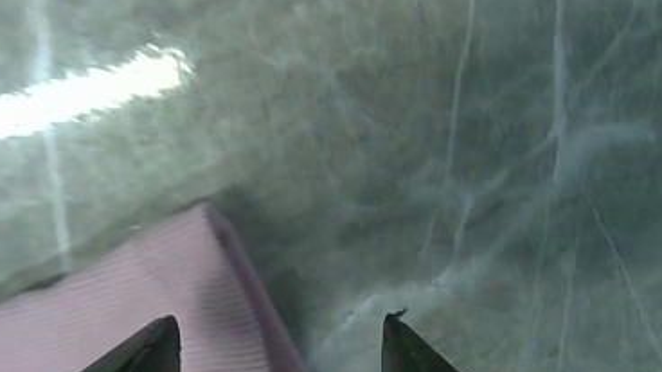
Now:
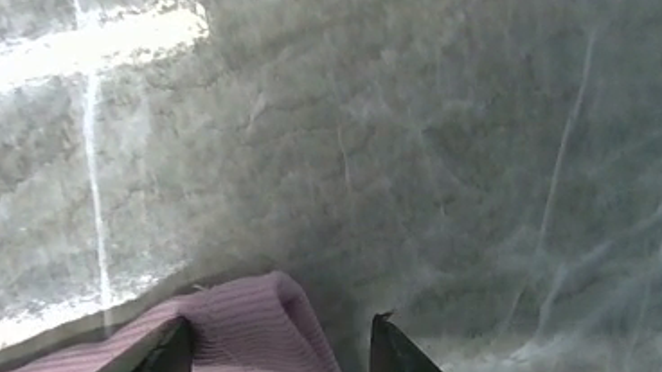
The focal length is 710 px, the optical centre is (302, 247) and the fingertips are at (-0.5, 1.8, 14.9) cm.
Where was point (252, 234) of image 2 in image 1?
[192, 179]
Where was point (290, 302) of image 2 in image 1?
[222, 237]
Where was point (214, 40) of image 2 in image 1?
[148, 4]
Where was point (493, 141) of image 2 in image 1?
[397, 81]
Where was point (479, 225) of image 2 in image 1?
[392, 159]
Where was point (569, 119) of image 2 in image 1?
[461, 58]
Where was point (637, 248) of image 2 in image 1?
[533, 174]
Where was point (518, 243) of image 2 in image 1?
[428, 174]
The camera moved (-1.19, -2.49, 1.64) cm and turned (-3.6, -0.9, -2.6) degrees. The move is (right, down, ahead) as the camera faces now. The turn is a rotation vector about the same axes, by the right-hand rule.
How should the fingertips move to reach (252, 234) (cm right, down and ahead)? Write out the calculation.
Match in image 1: (192, 179)
Lens distortion: small
Corrected for the turn = (192, 179) rotated by (3.6, 0.9, 2.6) degrees = (207, 129)
Parallax in y = 129 − 234 = -105 px
Pixels from centre = 129 − 247 = -118 px
Depth = (focal length × move down − pixels from centre × move ahead) / parallax = (710 × (-2.49) − (-118) × 1.64) / (-105) = (-1767.9 − (-193.52)) / (-105) = -1574.38 / (-105) = 15.0 cm
Right of the camera = (x − centre x) × depth / focal length = (252 − 302) × 15.0 / 710 = -1.1 cm
Down from the camera = (y − centre y) × depth / focal length = (234 − 247) × 15.0 / 710 = -0.3 cm
Offset = (right, down, depth) − fingertips = (-1.1, -0.3, 15.0) − (-0.5, 1.8, 14.9) = (-0.6, -2.1, 0.1) cm
If I closed now, would that point be between the fingertips? no
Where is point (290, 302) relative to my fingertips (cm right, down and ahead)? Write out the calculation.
Match in image 1: (222, 237)
Lens distortion: small
Corrected for the turn = (222, 237) rotated by (3.6, 0.9, 2.6) degrees = (235, 189)
Parallax in y = 189 − 302 = -113 px
Pixels from centre = 189 − 247 = -58 px
Depth = (focal length × move down − pixels from centre × move ahead) / parallax = (710 × (-2.49) − (-58) × 1.64) / (-113) = (-1767.9 − (-95.12)) / (-113) = -1672.78 / (-113) = 14.8 cm
Right of the camera = (x − centre x) × depth / focal length = (290 − 302) × 14.8 / 710 = -0.3 cm
Down from the camera = (y − centre y) × depth / focal length = (302 − 247) × 14.8 / 710 = 1.1 cm
Offset = (right, down, depth) − fingertips = (-0.3, 1.1, 14.8) − (-0.5, 1.8, 14.9) = (0.2, -0.7, -0.1) cm
If I closed now, would that point be between the fingertips? yes
